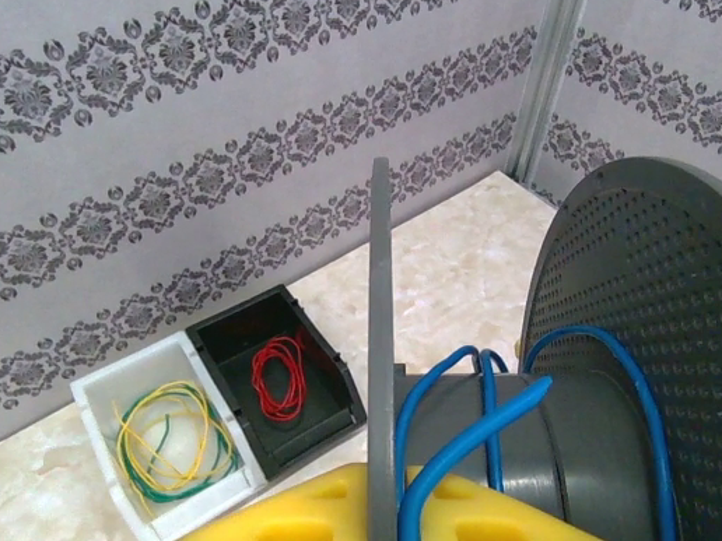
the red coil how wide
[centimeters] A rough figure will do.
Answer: 6 cm
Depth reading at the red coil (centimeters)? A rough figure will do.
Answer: 66 cm
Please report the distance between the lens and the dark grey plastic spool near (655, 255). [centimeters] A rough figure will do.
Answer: 13 cm
